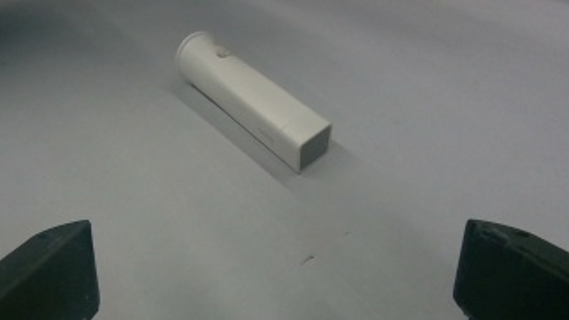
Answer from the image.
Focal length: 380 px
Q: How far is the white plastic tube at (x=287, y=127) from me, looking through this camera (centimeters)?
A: 15.7
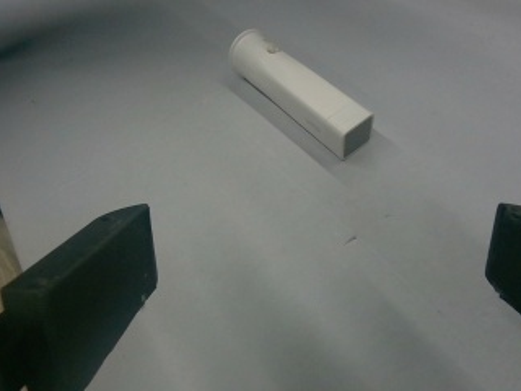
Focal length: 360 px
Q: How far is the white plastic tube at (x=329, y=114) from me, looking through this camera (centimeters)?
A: 15.9
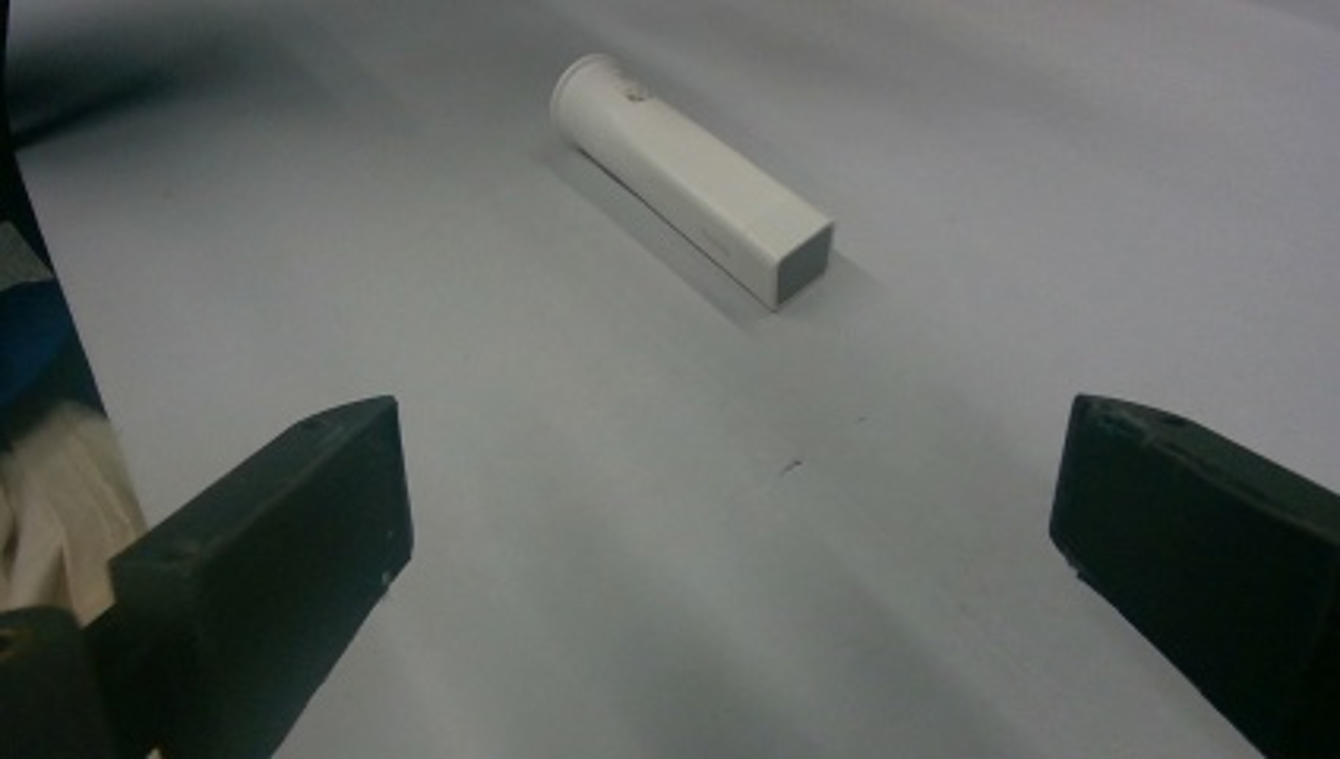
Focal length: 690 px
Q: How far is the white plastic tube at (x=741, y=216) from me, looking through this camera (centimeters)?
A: 15.9
